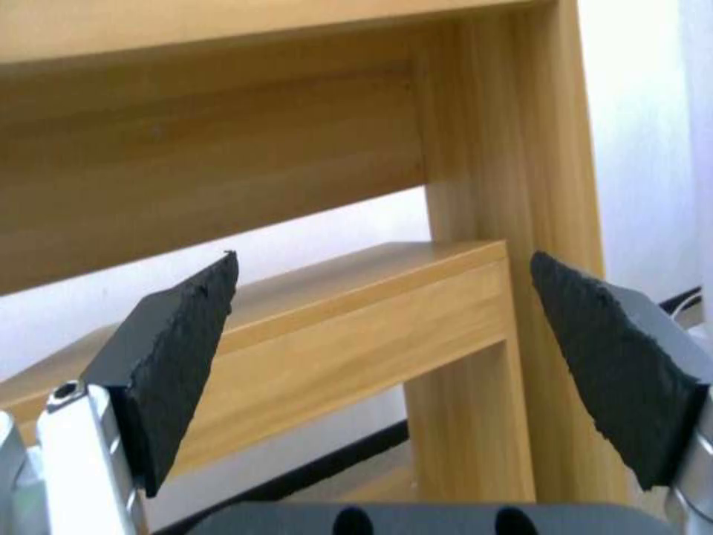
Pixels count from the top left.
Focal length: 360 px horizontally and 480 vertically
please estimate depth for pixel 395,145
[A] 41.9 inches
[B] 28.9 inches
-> B
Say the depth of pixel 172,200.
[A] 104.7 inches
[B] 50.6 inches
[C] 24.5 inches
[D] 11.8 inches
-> C
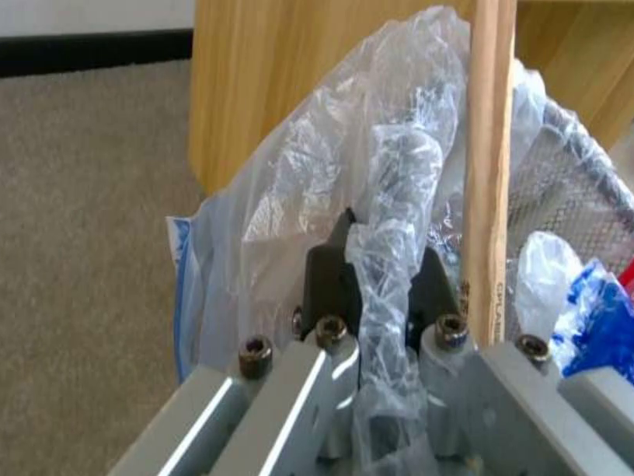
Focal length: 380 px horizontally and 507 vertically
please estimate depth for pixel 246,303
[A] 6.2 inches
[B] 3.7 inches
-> A
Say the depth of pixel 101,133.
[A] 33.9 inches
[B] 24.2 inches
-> B
